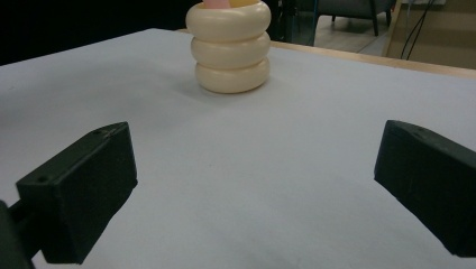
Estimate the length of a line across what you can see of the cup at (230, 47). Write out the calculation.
True size ≈ 9.5 cm
Edges: (191, 47), (268, 47)
Apparent size = 268 - 191 = 77 px
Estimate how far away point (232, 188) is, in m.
0.18
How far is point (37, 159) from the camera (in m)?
0.23
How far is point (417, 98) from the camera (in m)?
0.28
